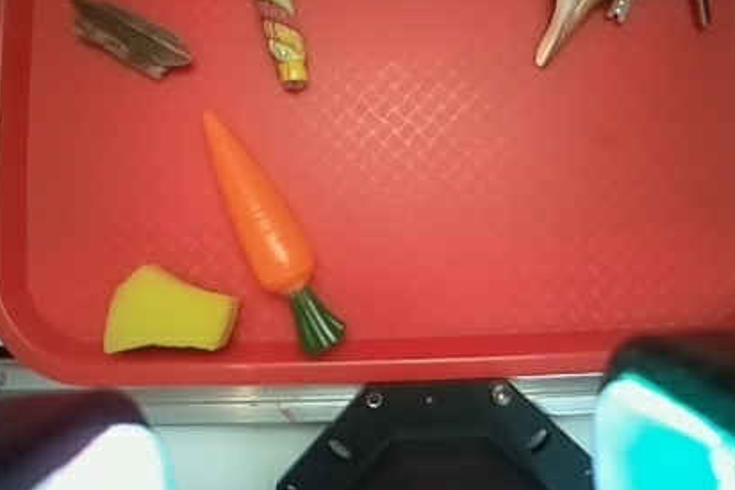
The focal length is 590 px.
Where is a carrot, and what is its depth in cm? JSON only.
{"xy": [277, 248], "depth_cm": 27.1}
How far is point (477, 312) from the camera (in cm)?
28.3
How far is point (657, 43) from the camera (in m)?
0.29
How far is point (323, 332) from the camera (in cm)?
27.3
